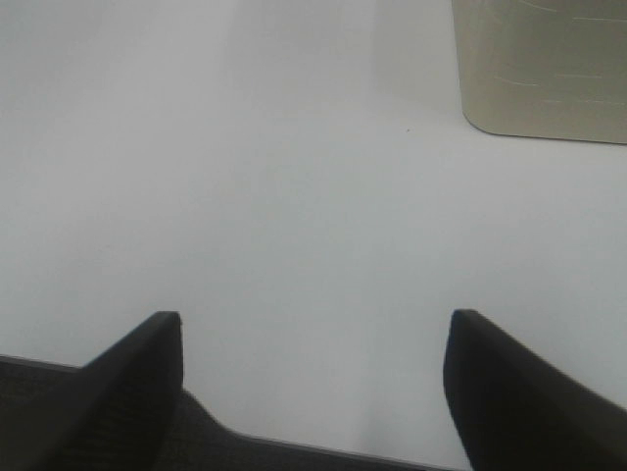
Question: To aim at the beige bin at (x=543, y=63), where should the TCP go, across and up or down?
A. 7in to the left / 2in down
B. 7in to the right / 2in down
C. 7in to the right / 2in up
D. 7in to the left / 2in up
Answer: C.

